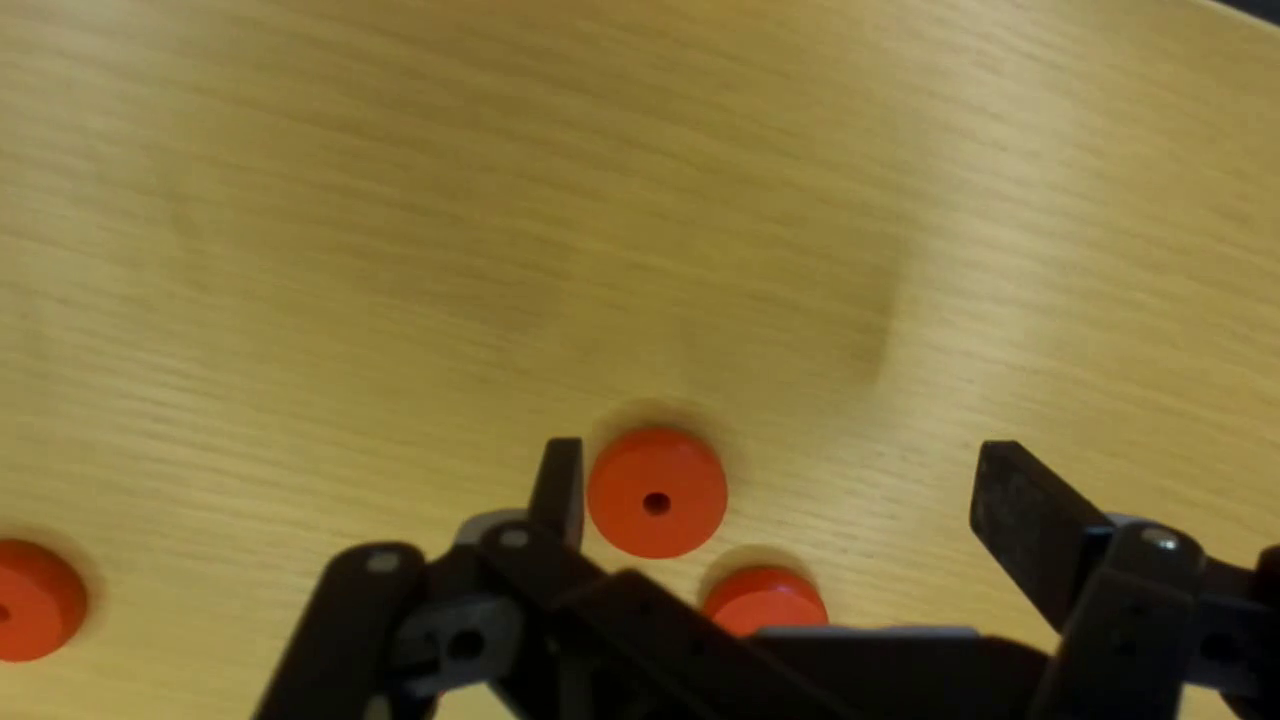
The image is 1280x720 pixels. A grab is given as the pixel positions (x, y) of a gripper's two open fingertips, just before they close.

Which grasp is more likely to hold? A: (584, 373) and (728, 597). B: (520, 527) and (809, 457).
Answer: B

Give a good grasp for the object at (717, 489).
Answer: [[559, 493], [766, 482]]

